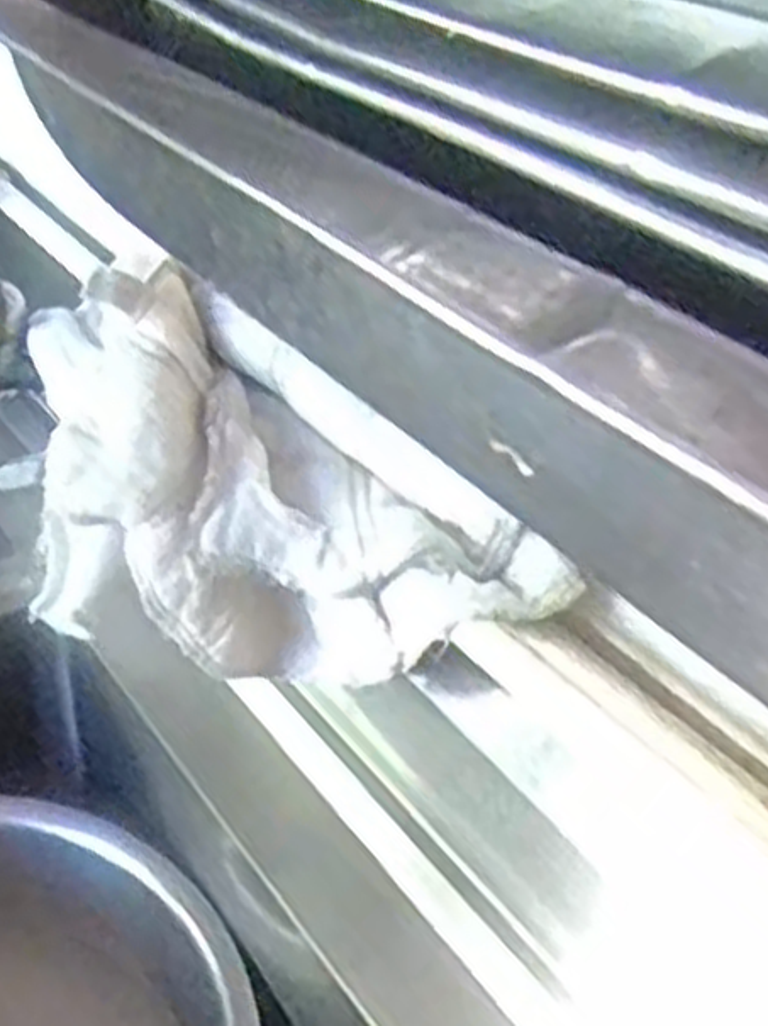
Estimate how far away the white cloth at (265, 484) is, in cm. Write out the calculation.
Edges: (90, 282), (547, 617)
True span ≈ 26.6 cm
Span in the image = √((547 - 90)² + (617 - 282)²) = 567 px
Focal length ≈ 1270 px
Depth = focal length × true span / span in the image = 1270 × 26.6 / 567 = 59.6 cm
